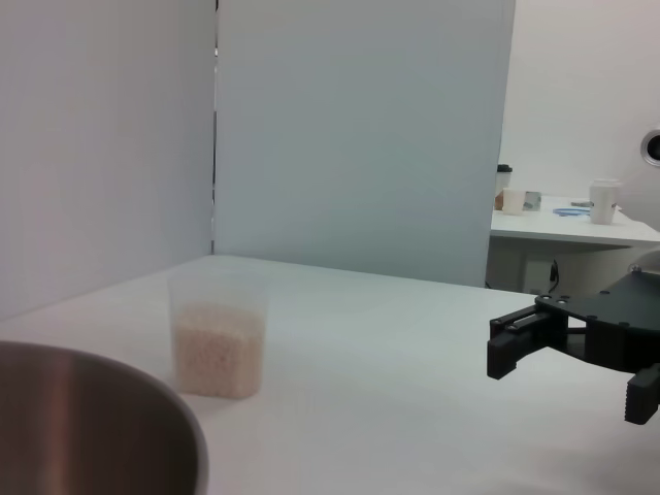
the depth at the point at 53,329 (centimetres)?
55.0
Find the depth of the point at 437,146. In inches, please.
32.0
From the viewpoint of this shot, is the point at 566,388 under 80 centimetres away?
yes
